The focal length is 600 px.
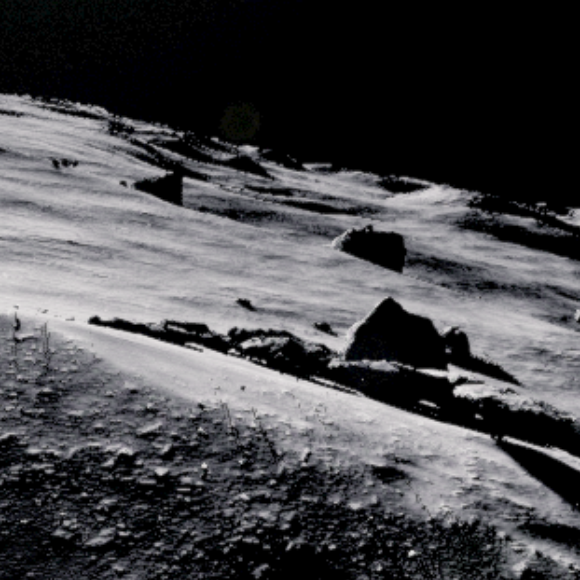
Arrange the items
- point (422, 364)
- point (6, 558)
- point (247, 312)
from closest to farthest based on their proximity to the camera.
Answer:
point (6, 558)
point (422, 364)
point (247, 312)

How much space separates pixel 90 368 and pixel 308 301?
50686 millimetres

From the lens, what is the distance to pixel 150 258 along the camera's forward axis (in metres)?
57.9

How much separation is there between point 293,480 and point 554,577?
1.70 m

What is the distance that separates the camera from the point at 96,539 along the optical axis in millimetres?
3425

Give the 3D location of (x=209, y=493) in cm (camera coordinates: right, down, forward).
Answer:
(-50, 126, 392)

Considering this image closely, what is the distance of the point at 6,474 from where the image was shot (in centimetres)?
373

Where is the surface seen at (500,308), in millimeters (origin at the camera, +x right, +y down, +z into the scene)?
(28144, 2235, 80050)

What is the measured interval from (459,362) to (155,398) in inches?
1572

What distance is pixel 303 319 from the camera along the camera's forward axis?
47.0 metres

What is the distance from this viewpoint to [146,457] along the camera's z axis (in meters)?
4.10

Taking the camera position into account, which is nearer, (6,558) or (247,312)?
(6,558)

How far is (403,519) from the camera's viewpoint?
4048 millimetres

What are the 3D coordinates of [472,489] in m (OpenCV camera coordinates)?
(1.43, 1.53, 4.84)

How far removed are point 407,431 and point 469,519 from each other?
66.4 inches

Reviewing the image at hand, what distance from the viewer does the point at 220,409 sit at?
188 inches

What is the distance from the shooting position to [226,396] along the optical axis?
5.15 metres

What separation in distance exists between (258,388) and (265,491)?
170cm

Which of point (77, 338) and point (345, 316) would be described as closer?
point (77, 338)

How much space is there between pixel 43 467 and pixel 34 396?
0.78 metres

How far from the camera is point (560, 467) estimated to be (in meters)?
6.44

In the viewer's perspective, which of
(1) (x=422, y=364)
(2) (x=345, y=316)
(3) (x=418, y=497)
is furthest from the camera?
(2) (x=345, y=316)

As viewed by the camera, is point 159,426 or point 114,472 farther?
point 159,426
